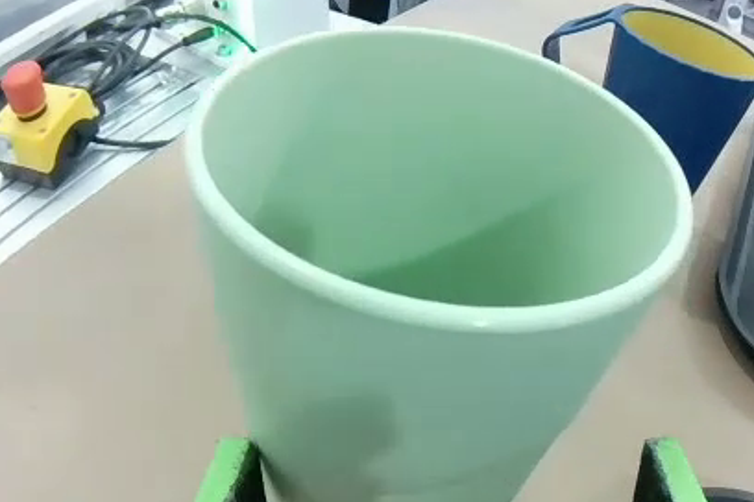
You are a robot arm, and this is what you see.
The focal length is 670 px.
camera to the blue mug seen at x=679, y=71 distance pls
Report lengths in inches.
10.6 inches

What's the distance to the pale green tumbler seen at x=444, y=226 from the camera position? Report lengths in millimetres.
168 millimetres

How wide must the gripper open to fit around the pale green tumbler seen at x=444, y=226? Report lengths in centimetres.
7.6 centimetres

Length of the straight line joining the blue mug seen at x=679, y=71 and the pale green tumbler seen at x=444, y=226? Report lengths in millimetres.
165 millimetres

